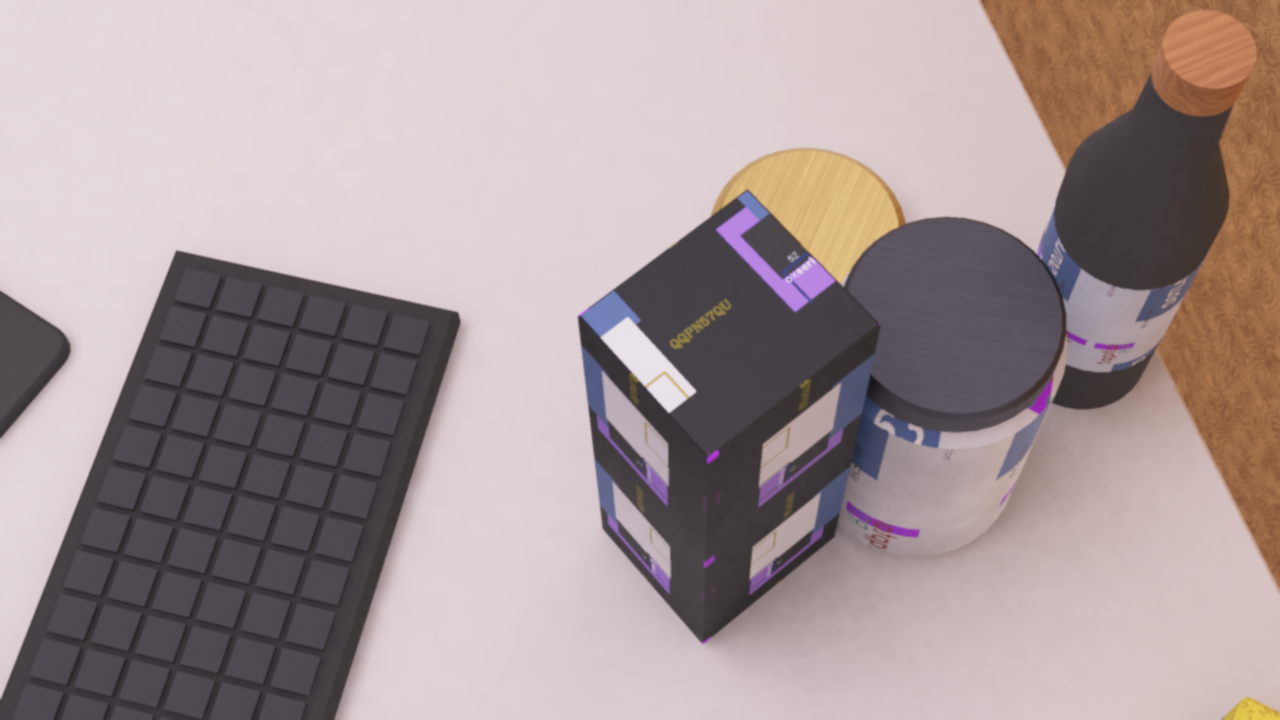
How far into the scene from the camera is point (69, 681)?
76.8 centimetres

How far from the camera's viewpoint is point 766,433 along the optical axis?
0.62 m

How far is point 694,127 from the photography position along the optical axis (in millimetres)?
884

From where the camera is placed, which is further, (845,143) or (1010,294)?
(845,143)

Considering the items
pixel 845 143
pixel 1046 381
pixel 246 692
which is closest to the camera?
pixel 1046 381

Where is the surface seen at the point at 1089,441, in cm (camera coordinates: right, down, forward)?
(19.0, 3.5, 81.7)

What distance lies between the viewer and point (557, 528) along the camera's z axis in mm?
806

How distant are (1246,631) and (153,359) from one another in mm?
469

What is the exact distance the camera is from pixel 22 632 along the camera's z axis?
31.20 inches

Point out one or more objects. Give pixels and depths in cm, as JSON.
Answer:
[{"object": "jar", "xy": [949, 381], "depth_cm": 67.1}, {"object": "bottle", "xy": [1144, 208], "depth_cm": 68.1}]

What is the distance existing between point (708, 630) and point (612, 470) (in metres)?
0.09

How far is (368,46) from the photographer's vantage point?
2.973 feet

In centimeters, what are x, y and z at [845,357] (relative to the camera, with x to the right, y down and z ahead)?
(6.5, -0.1, 61.3)

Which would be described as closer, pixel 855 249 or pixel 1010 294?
pixel 1010 294

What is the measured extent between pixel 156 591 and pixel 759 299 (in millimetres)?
310

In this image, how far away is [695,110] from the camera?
88.8 cm

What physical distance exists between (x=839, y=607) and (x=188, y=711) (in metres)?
0.26

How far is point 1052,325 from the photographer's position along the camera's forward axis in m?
0.68
